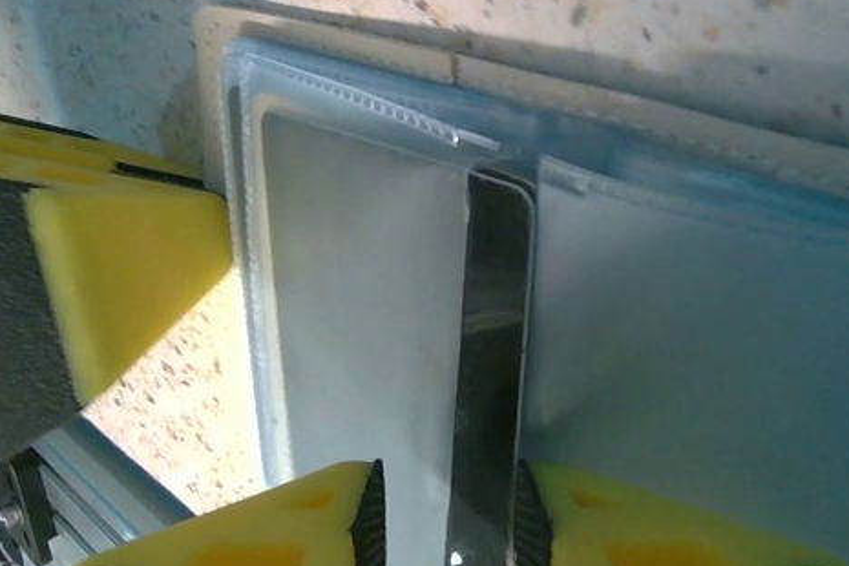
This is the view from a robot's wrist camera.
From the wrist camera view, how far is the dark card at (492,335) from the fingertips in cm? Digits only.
2.2
